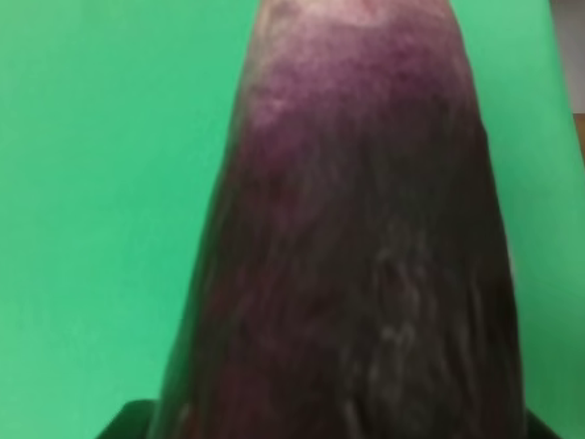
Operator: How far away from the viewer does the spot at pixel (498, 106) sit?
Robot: about 38 centimeters
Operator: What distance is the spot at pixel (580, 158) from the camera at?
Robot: about 37 centimeters
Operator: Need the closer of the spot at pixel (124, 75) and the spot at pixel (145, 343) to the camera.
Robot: the spot at pixel (145, 343)
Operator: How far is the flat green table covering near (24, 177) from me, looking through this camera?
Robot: about 37 centimeters
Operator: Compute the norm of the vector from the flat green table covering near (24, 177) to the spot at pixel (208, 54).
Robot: about 11 centimeters
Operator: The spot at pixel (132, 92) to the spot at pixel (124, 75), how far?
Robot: about 1 centimeter
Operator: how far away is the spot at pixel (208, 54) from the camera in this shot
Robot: about 39 centimeters
